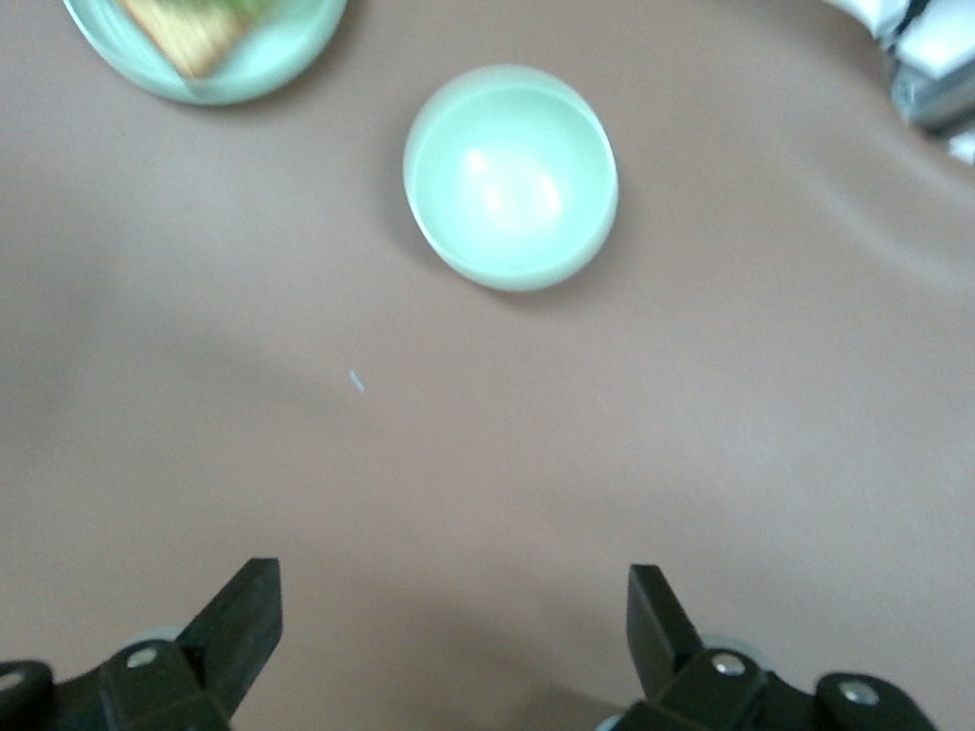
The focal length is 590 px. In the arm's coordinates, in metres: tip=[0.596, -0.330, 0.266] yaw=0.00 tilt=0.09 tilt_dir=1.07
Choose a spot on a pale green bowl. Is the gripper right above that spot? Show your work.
Pale green bowl: at (511, 177)
Spot straight below the gripper: (462, 454)
Offset right in the image ≈ 0.039 m
Offset up in the image ≈ 0.200 m
Image right, in the arm's axes = (cos(yaw), sin(yaw)) = (cos(0.00), sin(0.00)) = (1.000, 0.000)
Image up, in the arm's axes = (-sin(yaw), cos(yaw)) = (0.000, 1.000)
Move = offset right * image right + offset up * image up = 0.039 * (1.000, 0.000) + 0.200 * (0.000, 1.000) = (0.039, 0.200) m
New position = tip + move = (0.596, -0.330) + (0.039, 0.200) = (0.635, -0.130) m
Length of the move = sqrt(0.039^2 + 0.200^2) = 0.204 m
Lined up (within 0.02 m)? 0.204 >= 0.02, so no
